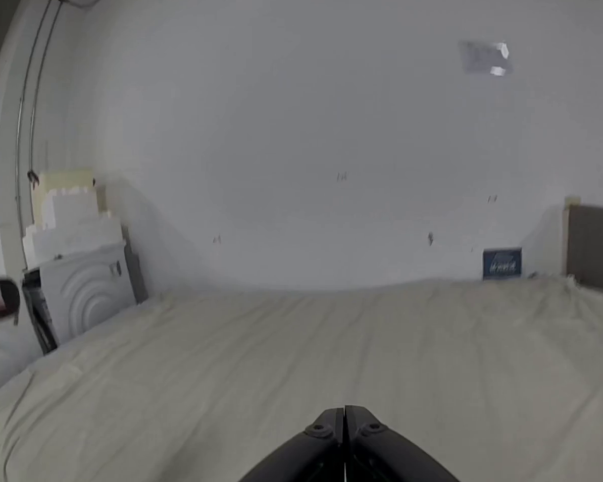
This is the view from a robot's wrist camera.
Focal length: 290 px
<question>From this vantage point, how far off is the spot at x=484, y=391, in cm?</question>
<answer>36.9</answer>
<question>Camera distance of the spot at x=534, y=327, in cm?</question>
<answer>50.4</answer>
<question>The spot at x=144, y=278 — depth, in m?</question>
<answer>1.612</answer>
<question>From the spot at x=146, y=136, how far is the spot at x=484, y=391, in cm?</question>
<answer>184.9</answer>
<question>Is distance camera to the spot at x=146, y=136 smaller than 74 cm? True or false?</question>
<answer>false</answer>
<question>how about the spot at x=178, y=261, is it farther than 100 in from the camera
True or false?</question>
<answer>false</answer>
